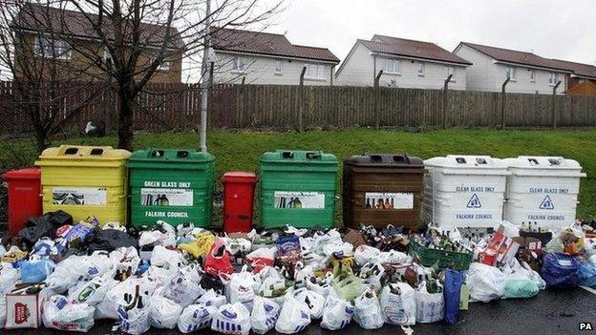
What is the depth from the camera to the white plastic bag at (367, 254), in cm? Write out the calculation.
Edge pixels: (353, 252), (380, 252)
Real span across the view ≈ 28.5 cm
Span in the image = 380 - 353 = 27 px
Focal length ≈ 450 px
Distance from the camera = focal length × real span / span in the image = 450 × 28.5 / 27 = 475.0 cm
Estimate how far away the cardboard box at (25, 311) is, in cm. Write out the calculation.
Edge pixels: (6, 311), (41, 311)
Real span across the view ≈ 27.8 cm
Span in the image = 41 - 6 = 35 px
Distance from the camera = focal length × real span / span in the image = 450 × 27.8 / 35 = 357.4 cm
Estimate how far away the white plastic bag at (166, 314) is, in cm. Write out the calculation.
Edge pixels: (149, 309), (182, 309)
Real span across the view ≈ 26.6 cm
Span in the image = 182 - 149 = 33 px
Distance from the camera = focal length × real span / span in the image = 450 × 26.6 / 33 = 362.7 cm
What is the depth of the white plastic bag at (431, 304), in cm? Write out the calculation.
Edge pixels: (428, 280), (430, 323)
Real span across the view ≈ 36.6 cm
Span in the image = √((430 - 428)² + (323 - 280)²) = 43 px
Distance from the camera = focal length × real span / span in the image = 450 × 36.6 / 43 = 383.0 cm
